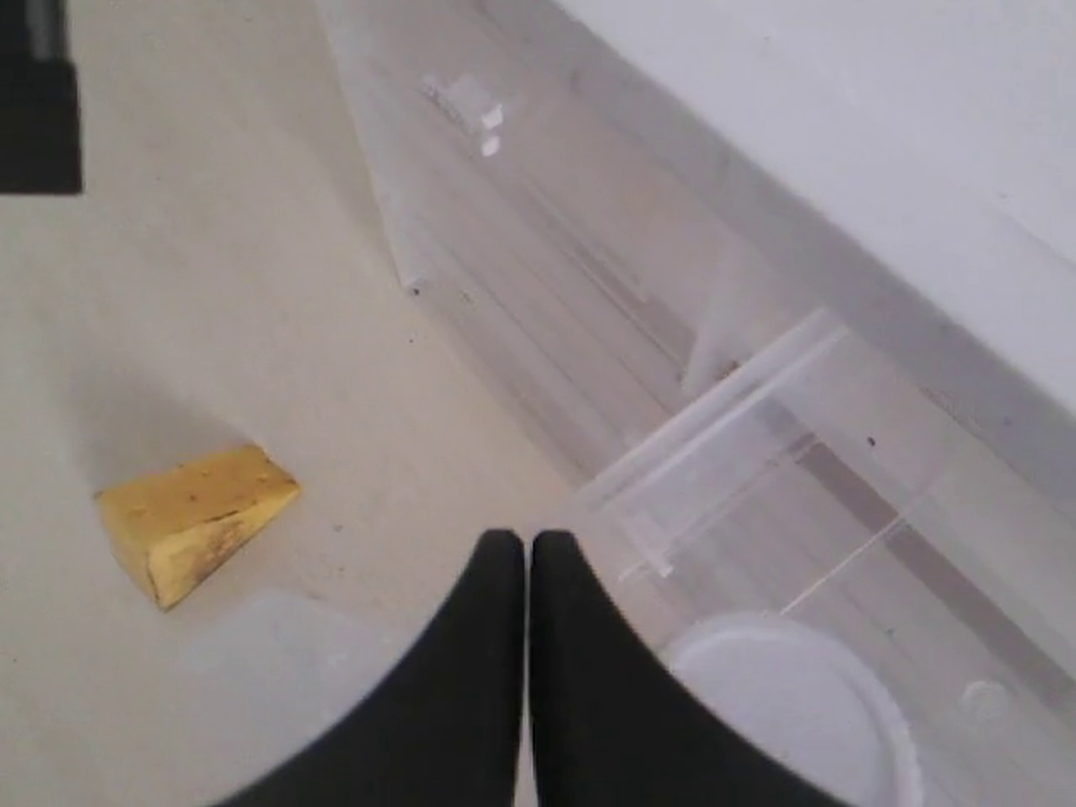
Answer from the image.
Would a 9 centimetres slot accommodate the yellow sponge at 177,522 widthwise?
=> yes
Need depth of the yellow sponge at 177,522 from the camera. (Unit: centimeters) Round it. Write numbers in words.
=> thirty-one centimetres
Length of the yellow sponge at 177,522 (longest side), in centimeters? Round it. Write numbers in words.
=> seven centimetres
